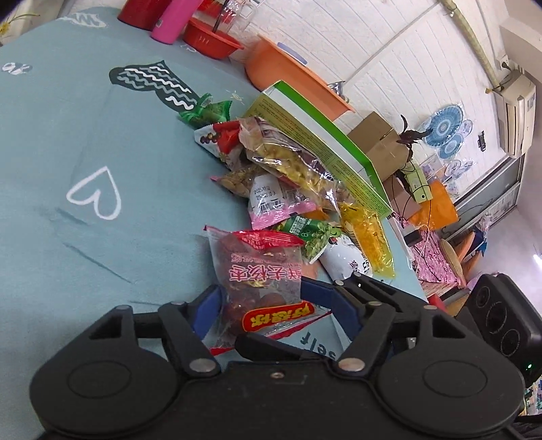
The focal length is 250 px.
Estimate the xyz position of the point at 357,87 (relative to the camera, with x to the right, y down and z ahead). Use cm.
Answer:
(30.7, -56.1, 83.0)

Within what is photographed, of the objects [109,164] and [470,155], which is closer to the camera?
[109,164]

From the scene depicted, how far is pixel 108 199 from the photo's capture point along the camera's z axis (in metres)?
0.148

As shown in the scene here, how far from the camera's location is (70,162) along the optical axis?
13.6cm

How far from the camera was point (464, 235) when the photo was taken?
7.966 ft

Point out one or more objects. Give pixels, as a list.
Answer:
- clear packet (261, 270)

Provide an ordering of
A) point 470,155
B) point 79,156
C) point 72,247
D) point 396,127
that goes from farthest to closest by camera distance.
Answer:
point 470,155 > point 396,127 > point 79,156 > point 72,247

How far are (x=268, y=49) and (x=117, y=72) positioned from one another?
391 millimetres

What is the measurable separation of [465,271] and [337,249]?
3.457 metres

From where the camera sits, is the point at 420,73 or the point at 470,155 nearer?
the point at 420,73

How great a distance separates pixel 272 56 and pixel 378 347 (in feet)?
2.006

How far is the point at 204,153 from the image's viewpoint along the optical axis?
9.96 inches

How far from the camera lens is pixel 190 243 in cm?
17.8

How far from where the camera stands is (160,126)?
0.231 metres

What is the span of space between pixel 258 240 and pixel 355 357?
0.379 ft

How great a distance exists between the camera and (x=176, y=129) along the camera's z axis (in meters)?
0.245

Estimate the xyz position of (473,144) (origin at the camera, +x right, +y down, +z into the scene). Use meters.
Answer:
(1.346, -0.601, 1.273)

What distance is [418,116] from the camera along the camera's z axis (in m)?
1.009
